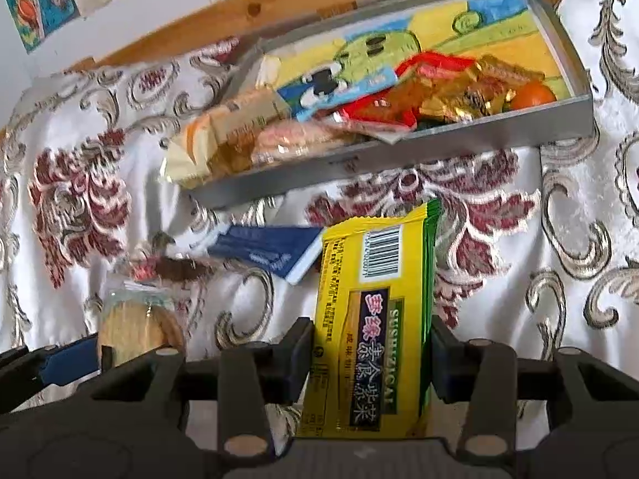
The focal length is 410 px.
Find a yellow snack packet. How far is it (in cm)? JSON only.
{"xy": [367, 389], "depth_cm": 11.8}
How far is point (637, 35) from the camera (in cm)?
24.6
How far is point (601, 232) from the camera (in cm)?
22.4
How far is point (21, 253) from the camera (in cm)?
33.3
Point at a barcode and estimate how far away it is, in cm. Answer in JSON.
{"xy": [382, 246], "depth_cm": 14.6}
